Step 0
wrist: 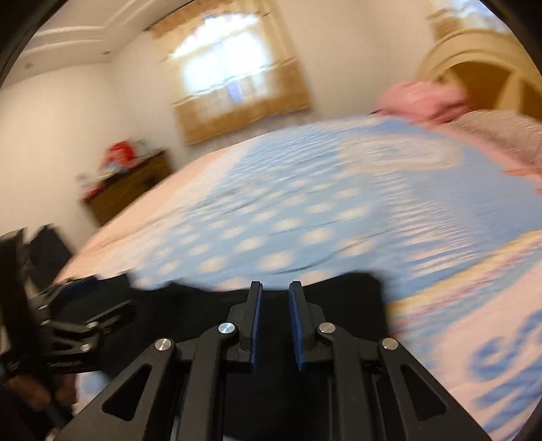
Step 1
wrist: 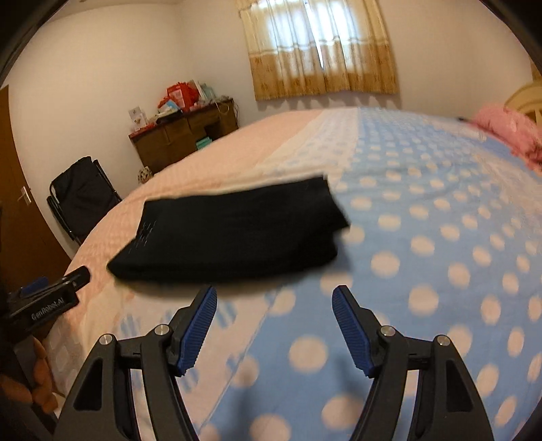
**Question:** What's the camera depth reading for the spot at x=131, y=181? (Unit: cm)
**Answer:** 168.0

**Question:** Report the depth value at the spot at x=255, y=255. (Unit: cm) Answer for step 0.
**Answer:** 25.4

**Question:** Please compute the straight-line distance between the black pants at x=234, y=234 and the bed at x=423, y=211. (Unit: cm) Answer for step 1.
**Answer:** 24.6

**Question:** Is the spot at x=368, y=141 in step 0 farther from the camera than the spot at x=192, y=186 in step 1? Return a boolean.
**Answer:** true

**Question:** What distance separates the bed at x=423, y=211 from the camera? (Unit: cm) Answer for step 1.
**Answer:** 22.7

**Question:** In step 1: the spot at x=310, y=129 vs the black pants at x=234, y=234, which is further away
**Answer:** spot at x=310, y=129

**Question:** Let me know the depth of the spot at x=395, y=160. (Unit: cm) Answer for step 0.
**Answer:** 37.3

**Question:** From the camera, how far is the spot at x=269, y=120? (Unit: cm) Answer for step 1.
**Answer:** 100.9

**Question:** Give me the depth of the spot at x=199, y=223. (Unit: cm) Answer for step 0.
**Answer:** 38.7

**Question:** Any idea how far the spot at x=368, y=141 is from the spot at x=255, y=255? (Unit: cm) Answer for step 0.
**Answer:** 52.5

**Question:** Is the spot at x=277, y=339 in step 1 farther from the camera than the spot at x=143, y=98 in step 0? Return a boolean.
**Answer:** false

